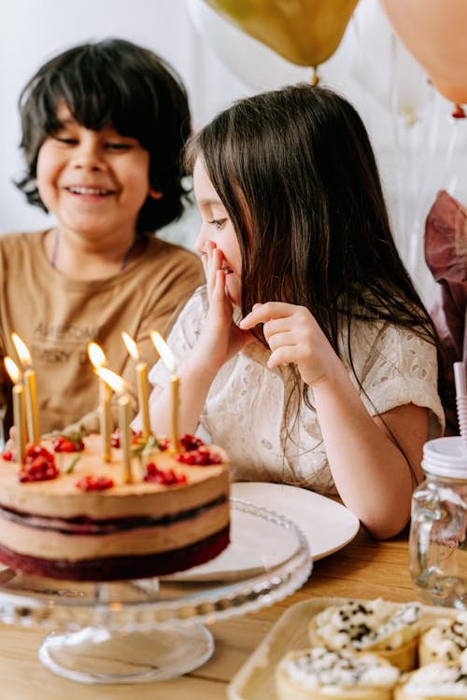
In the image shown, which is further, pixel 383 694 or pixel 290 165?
pixel 290 165

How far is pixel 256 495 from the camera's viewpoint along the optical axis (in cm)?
133

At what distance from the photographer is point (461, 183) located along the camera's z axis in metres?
2.56

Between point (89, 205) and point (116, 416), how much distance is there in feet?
1.97

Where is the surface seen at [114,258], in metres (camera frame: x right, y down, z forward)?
(-0.31, -0.24, 2.27)

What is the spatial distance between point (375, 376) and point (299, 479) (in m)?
0.25

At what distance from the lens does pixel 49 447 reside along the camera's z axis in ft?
3.15

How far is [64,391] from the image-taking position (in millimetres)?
2166

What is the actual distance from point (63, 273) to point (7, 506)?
4.92 ft

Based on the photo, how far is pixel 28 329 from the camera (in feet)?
7.36

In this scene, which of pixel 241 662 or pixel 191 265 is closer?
pixel 241 662

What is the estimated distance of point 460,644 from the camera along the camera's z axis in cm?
79

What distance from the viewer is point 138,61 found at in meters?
2.14

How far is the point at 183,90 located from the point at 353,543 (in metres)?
1.45

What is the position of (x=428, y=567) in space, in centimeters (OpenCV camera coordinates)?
(23, 26, 103)

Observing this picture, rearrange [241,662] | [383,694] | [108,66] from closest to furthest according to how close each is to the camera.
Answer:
[383,694] → [241,662] → [108,66]

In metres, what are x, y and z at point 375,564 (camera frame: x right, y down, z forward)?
(0.18, 0.27, 1.10)

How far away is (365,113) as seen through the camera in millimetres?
2711

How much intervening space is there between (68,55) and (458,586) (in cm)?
165

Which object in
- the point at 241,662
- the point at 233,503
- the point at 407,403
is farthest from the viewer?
the point at 407,403

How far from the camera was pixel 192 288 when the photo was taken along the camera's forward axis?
7.30 ft

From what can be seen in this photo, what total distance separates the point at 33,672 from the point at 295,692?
27cm

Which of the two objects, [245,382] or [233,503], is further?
[245,382]
